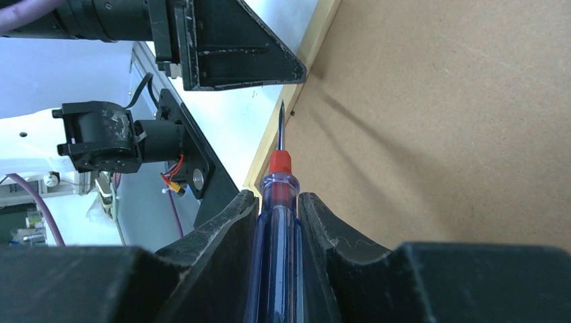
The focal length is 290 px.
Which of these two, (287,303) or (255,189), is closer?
(287,303)

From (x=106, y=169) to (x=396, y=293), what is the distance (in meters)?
0.42

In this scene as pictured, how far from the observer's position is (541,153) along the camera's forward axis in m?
0.14

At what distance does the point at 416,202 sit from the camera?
183mm

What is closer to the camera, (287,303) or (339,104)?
(287,303)

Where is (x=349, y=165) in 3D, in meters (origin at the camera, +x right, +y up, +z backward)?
(0.049, -0.004, -0.219)

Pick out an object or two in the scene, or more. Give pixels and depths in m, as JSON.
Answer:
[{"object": "screwdriver", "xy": [277, 223], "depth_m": 0.120}]

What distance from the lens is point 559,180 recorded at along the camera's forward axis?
13.2cm

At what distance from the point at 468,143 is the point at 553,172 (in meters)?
0.04

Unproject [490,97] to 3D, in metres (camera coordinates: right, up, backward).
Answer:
(0.107, 0.033, -0.149)

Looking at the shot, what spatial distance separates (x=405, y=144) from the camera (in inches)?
7.30

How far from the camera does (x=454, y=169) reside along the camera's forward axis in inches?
6.48

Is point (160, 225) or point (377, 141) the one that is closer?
point (377, 141)

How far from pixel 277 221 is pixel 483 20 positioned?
5.75 inches

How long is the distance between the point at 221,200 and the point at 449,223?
0.28 m

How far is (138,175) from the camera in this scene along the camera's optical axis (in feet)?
2.20

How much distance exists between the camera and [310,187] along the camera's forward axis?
9.86 inches

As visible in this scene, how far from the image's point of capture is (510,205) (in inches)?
5.74
